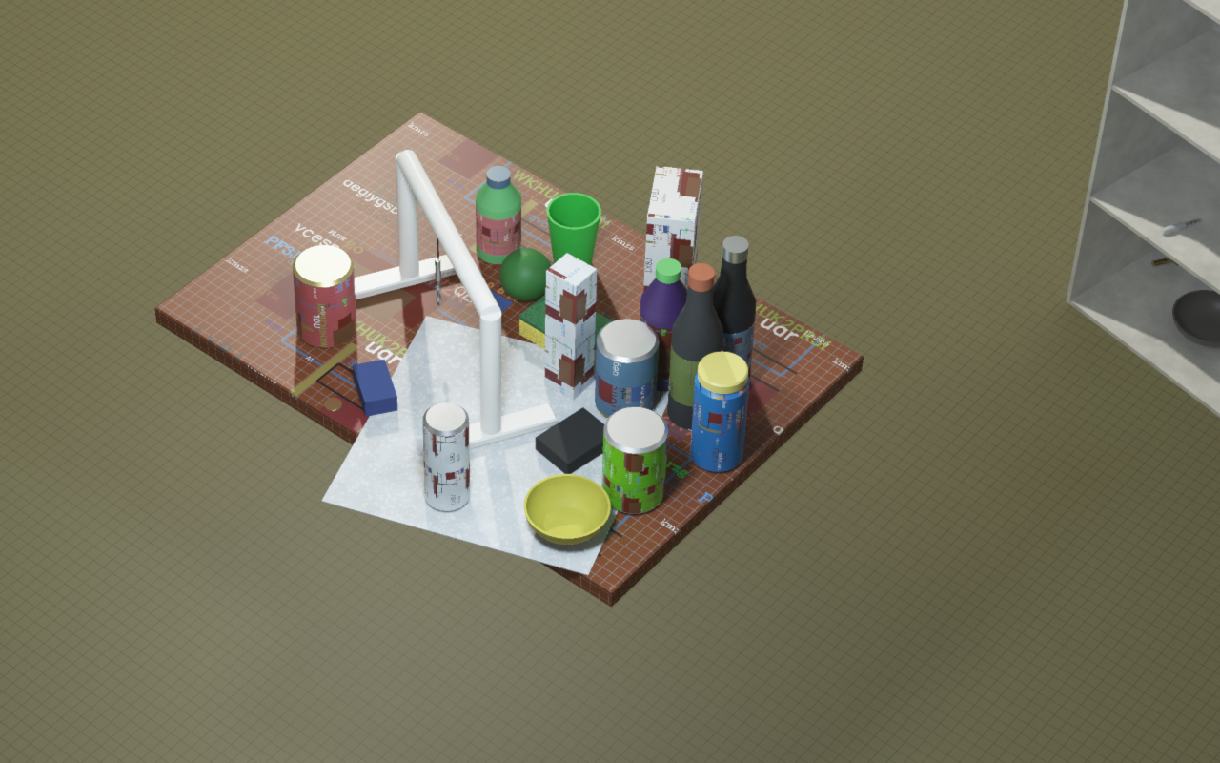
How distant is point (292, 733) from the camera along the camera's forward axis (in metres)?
4.173

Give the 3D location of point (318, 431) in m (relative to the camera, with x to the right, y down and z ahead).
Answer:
(-0.470, 0.081, 4.606)

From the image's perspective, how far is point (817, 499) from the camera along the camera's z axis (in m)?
4.531

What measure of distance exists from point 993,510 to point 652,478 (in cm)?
136.1

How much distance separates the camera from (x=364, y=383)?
11.255 feet

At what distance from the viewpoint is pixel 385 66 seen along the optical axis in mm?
5269

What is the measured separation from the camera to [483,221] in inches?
140.99

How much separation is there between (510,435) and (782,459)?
1254 mm

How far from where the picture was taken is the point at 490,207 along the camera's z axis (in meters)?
3.561

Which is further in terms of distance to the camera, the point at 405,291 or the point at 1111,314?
the point at 1111,314

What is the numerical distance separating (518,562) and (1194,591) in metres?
1.048

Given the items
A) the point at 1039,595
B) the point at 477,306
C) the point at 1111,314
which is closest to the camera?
the point at 477,306

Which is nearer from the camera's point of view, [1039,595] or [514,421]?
[514,421]

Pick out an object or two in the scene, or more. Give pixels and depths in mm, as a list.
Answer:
- ball (524,274): 3530 mm
- box (570,325): 3371 mm

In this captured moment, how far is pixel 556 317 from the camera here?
3.379m

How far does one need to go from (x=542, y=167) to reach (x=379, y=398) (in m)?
1.721

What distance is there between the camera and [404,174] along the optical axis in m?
3.434

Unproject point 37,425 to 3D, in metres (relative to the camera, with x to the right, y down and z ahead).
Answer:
(-0.923, 0.071, 4.598)
